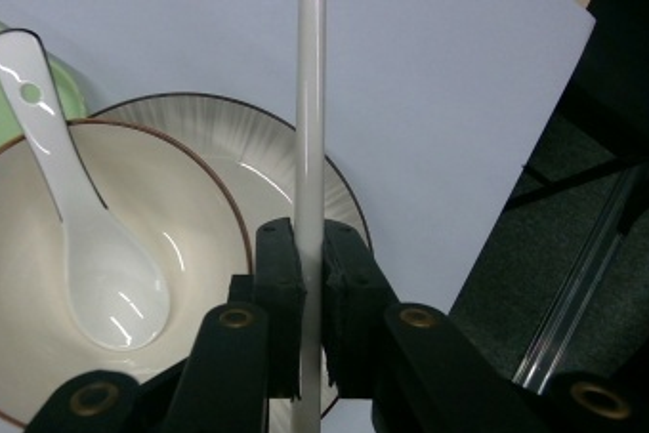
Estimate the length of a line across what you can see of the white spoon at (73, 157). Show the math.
Physical span ≈ 13.5 cm
Edges: (33, 33), (136, 348)
Apparent span = √((136 - 33)² + (348 - 33)²) = 331 px
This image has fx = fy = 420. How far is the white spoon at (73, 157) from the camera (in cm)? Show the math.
Distance = focal length · physical span / apparent span = 420 · 13.5 / 331 = 17.1 cm
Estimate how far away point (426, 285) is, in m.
0.240
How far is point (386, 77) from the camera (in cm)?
24.8
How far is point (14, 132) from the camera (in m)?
0.213
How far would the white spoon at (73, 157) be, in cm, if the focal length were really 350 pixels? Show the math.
Distance = focal length · physical span / apparent span = 350 · 13.5 / 331 = 14.3 cm
